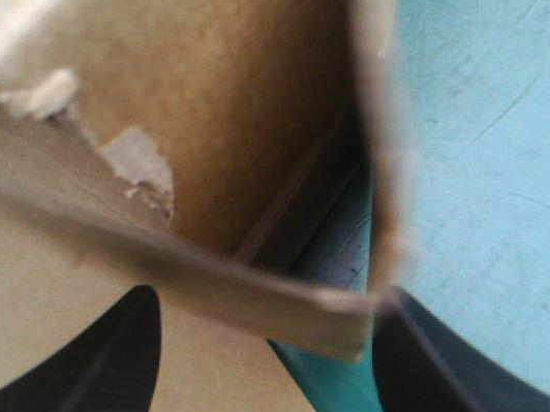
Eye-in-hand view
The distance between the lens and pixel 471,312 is 22 centimeters.
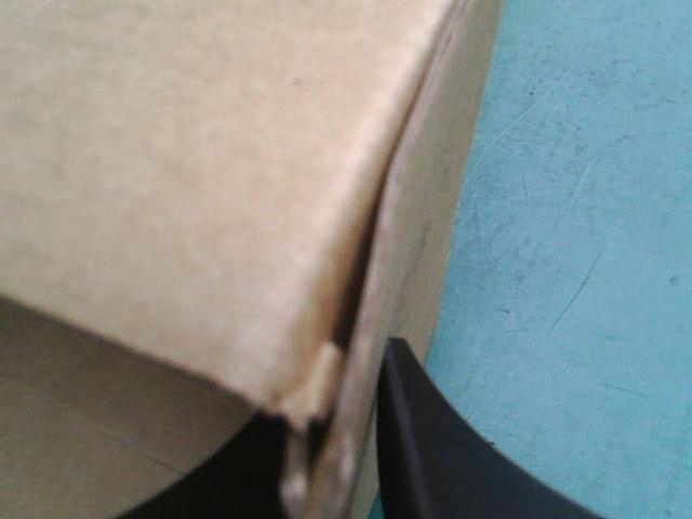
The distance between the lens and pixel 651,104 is 27 centimeters.
